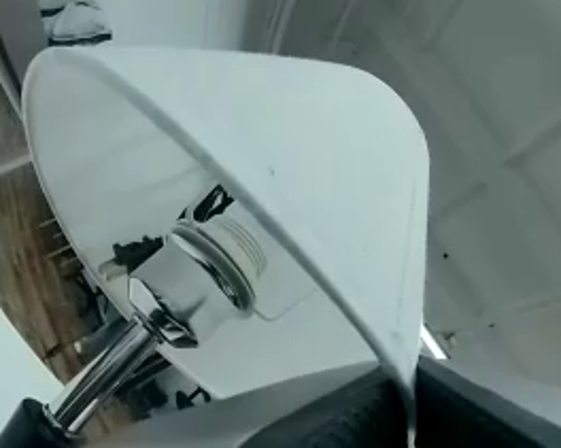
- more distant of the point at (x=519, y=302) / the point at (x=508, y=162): the point at (x=519, y=302)
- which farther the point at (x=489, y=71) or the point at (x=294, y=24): the point at (x=294, y=24)
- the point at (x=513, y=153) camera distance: 2.38 m
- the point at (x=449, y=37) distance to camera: 2.52 m
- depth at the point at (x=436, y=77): 2.84 m
